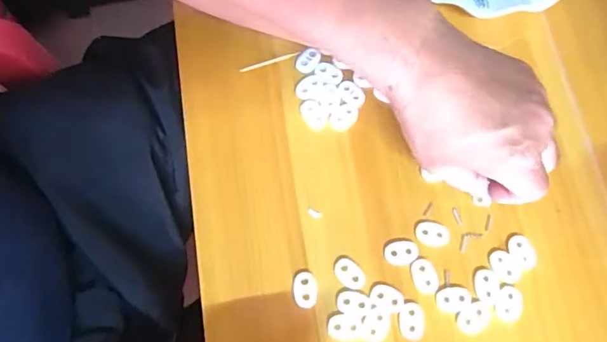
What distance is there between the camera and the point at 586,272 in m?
0.35

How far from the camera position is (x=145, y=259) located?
43.7 cm

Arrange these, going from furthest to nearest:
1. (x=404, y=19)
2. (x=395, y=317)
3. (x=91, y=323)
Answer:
1. (x=91, y=323)
2. (x=395, y=317)
3. (x=404, y=19)

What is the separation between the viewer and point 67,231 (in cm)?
41.3

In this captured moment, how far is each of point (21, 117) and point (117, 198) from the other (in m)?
0.11

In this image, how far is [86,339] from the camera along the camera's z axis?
40.3 centimetres

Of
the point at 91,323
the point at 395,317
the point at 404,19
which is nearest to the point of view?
the point at 404,19

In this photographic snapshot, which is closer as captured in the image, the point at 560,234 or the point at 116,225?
the point at 560,234

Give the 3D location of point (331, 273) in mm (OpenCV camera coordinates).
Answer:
(19, 70, 351)

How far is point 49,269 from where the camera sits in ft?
1.26

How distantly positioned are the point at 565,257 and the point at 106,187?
1.180 feet

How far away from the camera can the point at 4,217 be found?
0.36m

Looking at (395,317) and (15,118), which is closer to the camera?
(395,317)

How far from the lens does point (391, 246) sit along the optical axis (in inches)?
14.04

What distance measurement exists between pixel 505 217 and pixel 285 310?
0.17m

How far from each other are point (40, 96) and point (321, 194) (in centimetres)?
27.2

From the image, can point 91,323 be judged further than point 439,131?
Yes

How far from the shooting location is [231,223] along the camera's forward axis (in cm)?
36.8

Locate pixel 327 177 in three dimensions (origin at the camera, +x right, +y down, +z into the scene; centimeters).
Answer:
(1.8, 0.5, 37.4)

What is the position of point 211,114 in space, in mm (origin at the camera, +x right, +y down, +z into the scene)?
(-72, -45, 400)

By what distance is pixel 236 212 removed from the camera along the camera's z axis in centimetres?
37.1

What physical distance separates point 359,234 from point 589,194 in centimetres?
17.1

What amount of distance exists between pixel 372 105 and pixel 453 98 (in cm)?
10.7
